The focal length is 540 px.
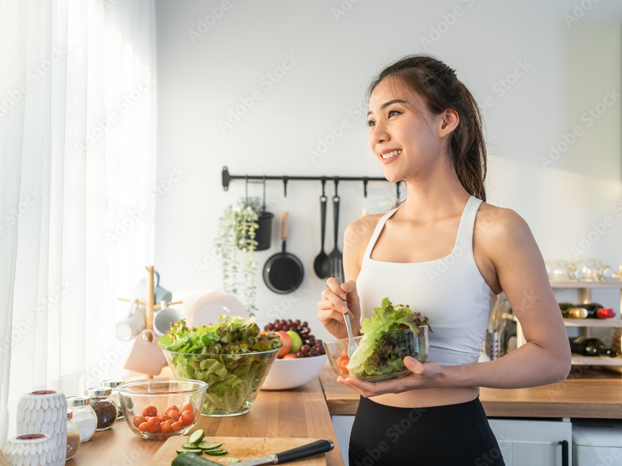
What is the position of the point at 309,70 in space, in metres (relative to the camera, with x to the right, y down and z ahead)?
(-0.01, -0.73, 2.39)

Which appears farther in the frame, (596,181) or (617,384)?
(596,181)

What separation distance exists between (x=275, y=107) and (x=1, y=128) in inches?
58.7

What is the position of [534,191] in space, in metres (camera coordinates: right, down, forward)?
(0.98, -0.18, 2.37)

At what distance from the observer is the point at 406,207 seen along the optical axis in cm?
117

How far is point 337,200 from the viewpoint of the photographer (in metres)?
2.34

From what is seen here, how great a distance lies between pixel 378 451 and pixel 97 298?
0.92m

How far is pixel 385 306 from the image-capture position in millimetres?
873

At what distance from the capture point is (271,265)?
2.33 metres

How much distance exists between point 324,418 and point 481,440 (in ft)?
1.43

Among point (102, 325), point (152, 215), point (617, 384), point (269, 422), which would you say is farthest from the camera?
point (152, 215)

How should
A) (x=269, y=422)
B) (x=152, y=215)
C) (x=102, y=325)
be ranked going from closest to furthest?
(x=269, y=422), (x=102, y=325), (x=152, y=215)

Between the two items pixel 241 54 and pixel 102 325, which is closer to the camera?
pixel 102 325

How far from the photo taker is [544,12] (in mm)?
2384

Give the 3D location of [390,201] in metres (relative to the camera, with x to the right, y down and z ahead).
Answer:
(0.35, -0.14, 2.38)

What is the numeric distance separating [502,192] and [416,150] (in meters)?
1.49

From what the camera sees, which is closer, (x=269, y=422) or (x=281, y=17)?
(x=269, y=422)

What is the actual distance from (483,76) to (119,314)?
1.82 meters

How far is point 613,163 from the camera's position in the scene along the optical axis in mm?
2353

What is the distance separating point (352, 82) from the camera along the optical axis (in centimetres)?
239

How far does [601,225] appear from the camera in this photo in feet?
7.67

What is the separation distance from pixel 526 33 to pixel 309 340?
1.70 meters

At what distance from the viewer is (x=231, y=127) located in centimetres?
237
